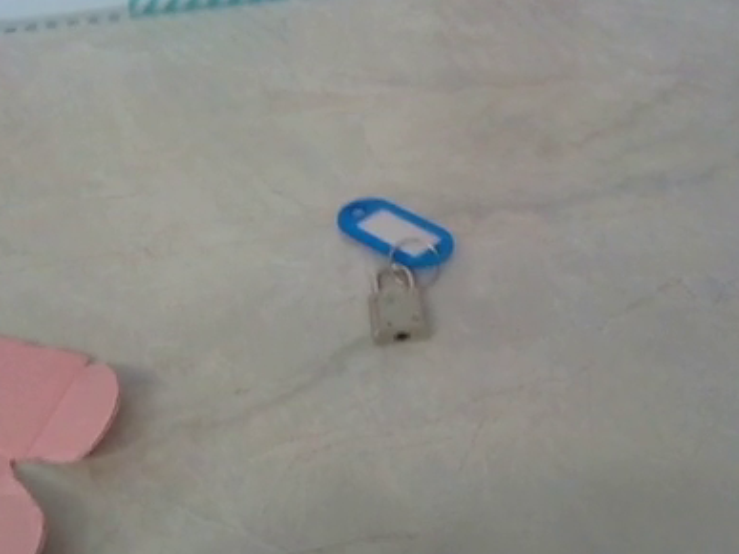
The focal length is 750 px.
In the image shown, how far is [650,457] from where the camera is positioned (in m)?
0.20

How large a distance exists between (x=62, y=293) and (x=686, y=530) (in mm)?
216

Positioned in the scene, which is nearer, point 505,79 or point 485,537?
point 485,537

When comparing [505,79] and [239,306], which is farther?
[505,79]

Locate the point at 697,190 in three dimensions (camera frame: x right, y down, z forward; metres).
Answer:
(0.119, -0.031, 0.277)

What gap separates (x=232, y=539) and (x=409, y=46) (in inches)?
10.06

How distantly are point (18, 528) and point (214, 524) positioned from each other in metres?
0.06

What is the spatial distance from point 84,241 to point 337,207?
97mm

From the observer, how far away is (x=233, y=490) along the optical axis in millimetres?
204

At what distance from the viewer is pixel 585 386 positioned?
0.22 meters

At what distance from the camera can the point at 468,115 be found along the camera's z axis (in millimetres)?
323

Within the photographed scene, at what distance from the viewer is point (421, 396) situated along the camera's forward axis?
22.2cm

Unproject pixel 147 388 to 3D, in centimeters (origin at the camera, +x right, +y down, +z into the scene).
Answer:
(-7.0, 3.5, 23.3)

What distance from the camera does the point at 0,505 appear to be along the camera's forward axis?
207 millimetres

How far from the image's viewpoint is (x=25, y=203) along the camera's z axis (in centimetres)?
30.8

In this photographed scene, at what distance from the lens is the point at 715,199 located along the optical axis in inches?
10.75

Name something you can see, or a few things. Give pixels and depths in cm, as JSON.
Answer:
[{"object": "blue key tag", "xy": [396, 235], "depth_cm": 27.2}]
